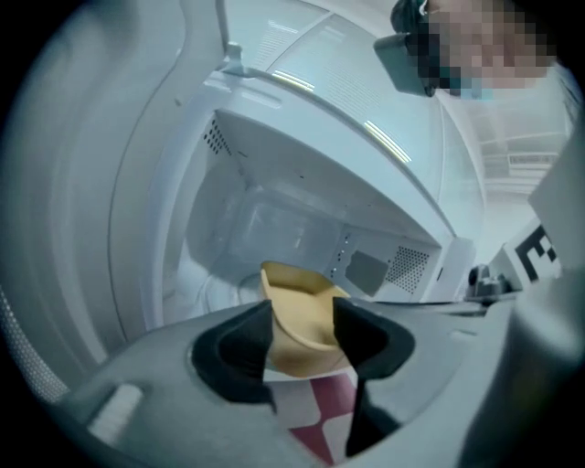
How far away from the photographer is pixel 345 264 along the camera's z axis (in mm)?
348

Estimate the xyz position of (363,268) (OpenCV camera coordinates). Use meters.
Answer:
(0.153, 0.080, 0.289)

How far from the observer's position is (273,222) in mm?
331

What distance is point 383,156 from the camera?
0.307ft

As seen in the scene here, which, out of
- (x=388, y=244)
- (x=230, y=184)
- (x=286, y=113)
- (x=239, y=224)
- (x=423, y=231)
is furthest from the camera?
(x=239, y=224)

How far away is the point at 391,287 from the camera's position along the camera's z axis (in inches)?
8.23

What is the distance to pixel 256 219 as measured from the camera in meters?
0.319

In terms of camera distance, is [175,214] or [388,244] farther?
[388,244]

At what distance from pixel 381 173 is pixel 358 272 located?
25.8 cm

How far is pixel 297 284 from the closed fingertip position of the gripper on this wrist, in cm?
8.4

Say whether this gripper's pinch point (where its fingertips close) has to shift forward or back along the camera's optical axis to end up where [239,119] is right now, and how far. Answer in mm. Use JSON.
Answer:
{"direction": "back", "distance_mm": 44}

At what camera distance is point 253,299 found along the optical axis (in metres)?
0.199

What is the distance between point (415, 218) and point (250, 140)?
172 mm

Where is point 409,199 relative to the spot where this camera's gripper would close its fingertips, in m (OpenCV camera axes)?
(0.102, -0.086, 0.000)

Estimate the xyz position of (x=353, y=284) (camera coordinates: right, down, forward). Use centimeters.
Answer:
(13.5, 12.2, 30.0)

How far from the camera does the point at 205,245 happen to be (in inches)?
7.88

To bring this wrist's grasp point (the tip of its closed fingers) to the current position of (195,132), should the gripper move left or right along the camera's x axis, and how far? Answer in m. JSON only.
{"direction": "left", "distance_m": 0.063}

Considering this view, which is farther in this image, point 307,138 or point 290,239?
point 290,239

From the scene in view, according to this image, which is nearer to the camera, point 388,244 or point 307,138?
point 307,138

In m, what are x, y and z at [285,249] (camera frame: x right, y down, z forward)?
(-0.026, 0.041, 0.351)

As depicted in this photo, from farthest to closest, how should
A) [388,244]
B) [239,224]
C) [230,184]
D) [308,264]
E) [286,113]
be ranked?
[308,264] > [239,224] > [388,244] > [230,184] > [286,113]

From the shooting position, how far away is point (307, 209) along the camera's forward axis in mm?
346

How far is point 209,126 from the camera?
6.3 centimetres

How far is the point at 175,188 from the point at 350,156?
4.47 inches

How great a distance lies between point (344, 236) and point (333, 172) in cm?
30.4

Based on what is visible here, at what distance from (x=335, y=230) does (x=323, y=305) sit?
0.252 meters
